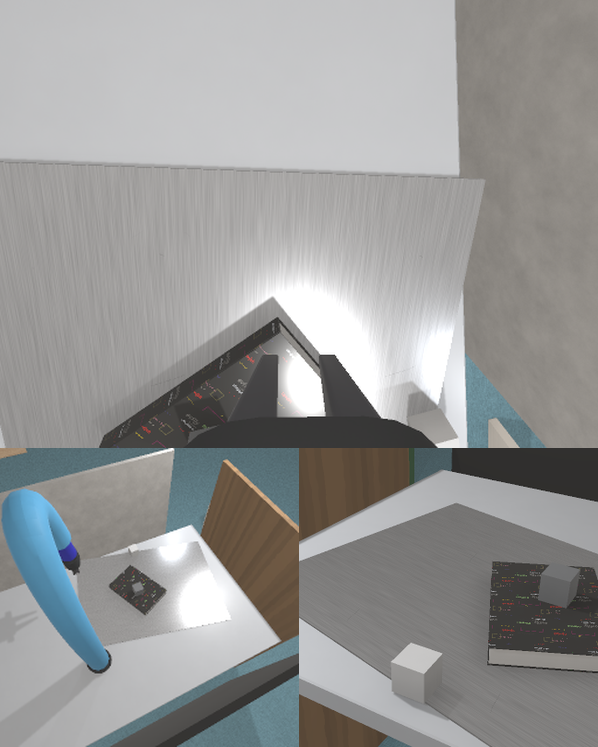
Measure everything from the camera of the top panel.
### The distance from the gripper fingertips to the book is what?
214 millimeters.

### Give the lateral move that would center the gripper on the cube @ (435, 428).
Right: 147 millimeters.

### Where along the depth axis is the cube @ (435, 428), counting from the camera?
385 millimeters.

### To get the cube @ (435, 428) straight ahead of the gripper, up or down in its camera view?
Down.

